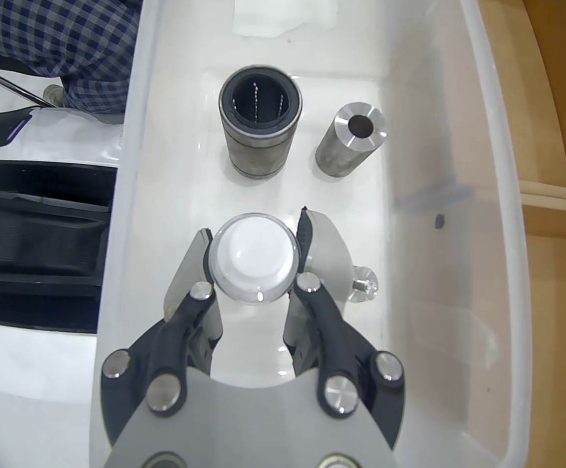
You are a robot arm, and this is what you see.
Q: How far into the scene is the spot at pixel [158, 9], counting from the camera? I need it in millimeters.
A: 111 millimetres.
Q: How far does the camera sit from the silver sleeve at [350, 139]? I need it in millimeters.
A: 163 millimetres.
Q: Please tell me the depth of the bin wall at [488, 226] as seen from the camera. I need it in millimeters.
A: 127 millimetres.
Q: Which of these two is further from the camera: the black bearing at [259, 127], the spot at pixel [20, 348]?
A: The spot at pixel [20, 348].
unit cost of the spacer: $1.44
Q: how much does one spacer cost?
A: one spacer costs $1.44.
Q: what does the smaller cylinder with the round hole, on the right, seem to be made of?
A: it looks like it's made of shiny metal.
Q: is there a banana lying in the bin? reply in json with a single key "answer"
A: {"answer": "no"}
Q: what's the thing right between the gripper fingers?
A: a round white and clear object
